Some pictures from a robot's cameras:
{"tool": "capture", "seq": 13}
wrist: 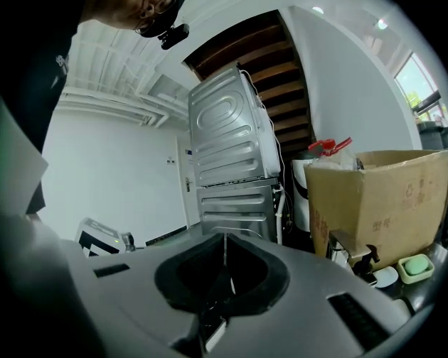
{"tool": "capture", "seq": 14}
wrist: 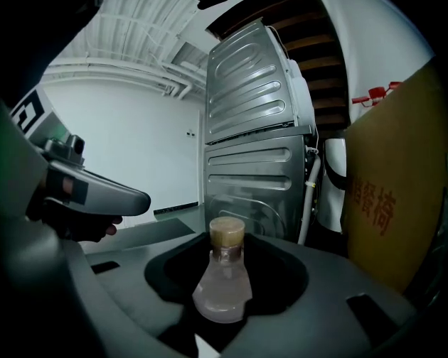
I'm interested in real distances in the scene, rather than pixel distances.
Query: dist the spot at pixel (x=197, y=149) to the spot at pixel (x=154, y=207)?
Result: about 141 centimetres
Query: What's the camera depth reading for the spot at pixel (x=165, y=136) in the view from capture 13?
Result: about 209 centimetres
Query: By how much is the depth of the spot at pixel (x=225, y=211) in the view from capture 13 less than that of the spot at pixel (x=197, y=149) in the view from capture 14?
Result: 161 centimetres
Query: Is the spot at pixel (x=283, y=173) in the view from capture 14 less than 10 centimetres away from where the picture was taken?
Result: no
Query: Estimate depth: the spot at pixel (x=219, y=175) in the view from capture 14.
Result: about 53 centimetres
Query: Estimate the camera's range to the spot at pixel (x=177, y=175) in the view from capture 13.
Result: about 224 centimetres
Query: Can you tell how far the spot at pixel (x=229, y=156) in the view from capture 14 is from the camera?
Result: about 48 centimetres
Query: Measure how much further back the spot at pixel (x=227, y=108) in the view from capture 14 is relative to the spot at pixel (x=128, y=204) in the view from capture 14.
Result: about 38 centimetres
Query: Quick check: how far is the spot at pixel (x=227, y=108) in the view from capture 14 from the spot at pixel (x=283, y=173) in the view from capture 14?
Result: about 39 centimetres
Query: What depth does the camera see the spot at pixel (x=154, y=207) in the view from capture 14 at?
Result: about 166 centimetres
